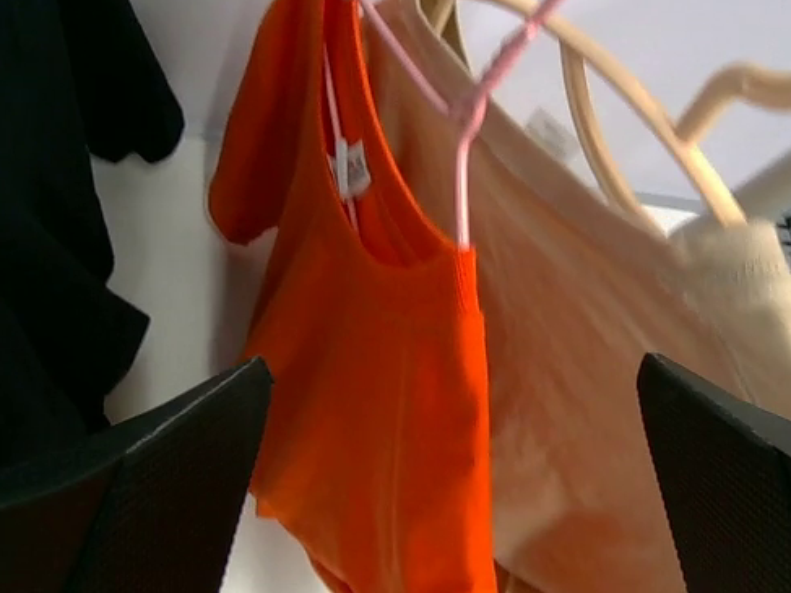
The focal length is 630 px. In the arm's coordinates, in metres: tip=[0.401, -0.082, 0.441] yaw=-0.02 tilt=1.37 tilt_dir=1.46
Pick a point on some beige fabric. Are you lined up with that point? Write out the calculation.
Beige fabric: pixel (585, 291)
Where the gripper would land if it went straight down: (254, 531)
Gap right in the picture ≈ 0.087 m
Gap up in the picture ≈ 0.062 m
Picture right, in the arm's axes = (cos(yaw), sin(yaw)) = (cos(-0.02), sin(-0.02)) = (1.000, -0.020)
Picture up, in the arm's axes = (-sin(yaw), cos(yaw)) = (0.020, 1.000)
Move = gap right · picture right + gap up · picture up = 0.087 · (1.000, -0.020) + 0.062 · (0.020, 1.000) = (0.088, 0.060) m
Target = tip + move = (0.401, -0.082) + (0.088, 0.060) = (0.489, -0.022) m
Distance to move = √(0.088² + 0.060²) = 0.107 m
Lined up (within 0.02 m)? 0.107 ≥ 0.02, so no
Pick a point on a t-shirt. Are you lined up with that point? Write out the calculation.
T-shirt: pixel (93, 80)
Where the gripper would land if it went straight down: (254, 531)
Gap right in the picture ≈ -0.169 m
Gap up in the picture ≈ 0.295 m
Picture right, in the arm's axes = (cos(yaw), sin(yaw)) = (cos(-0.02), sin(-0.02)) = (1.000, -0.020)
Picture up, in the arm's axes = (-sin(yaw), cos(yaw)) = (0.020, 1.000)
Move = gap right · picture right + gap up · picture up = -0.169 · (1.000, -0.020) + 0.295 · (0.020, 1.000) = (-0.163, 0.298) m
Target = tip + move = (0.401, -0.082) + (-0.163, 0.298) = (0.238, 0.216) m
Distance to move = √((-0.163)² + 0.298²) = 0.340 m
Lined up (within 0.02 m)? 0.340 ≥ 0.02, so no
